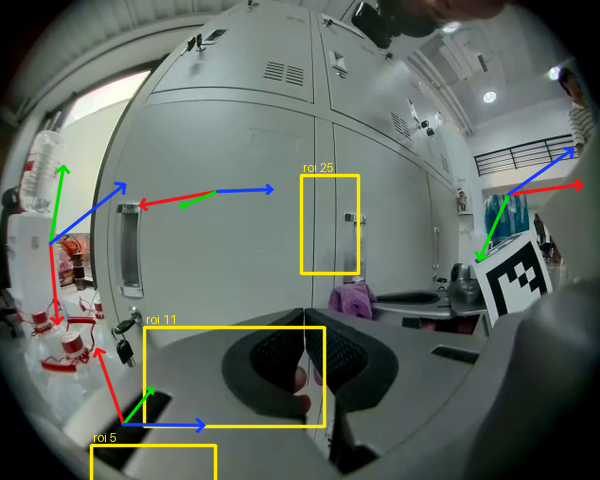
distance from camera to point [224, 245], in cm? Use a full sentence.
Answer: From the viewpoint of this photo, point [224, 245] is 13.4 cm away.
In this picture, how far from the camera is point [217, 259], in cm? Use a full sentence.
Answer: Point [217, 259] lies at roughly 13.1 cm from the camera.
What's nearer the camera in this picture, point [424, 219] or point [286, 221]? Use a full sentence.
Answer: Between point [424, 219] and point [286, 221], the one that comes first in depth is point [286, 221].
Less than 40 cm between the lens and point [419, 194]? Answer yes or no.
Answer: Yes
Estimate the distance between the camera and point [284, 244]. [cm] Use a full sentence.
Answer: The picture puts point [284, 244] at a depth of 15.5 cm.
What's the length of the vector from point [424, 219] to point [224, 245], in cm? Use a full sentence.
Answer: The real-world distance between point [424, 219] and point [224, 245] is approximately 37.4 cm.
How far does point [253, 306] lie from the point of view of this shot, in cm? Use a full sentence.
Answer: Point [253, 306] has a depth from the camera of 14.3 cm.
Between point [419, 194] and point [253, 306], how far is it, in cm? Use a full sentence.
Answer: The Euclidean distance from point [253, 306] to point [419, 194] measures 37.1 cm.
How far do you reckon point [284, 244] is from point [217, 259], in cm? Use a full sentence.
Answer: The segment joining point [284, 244] and point [217, 259] has a length of 7.2 cm.
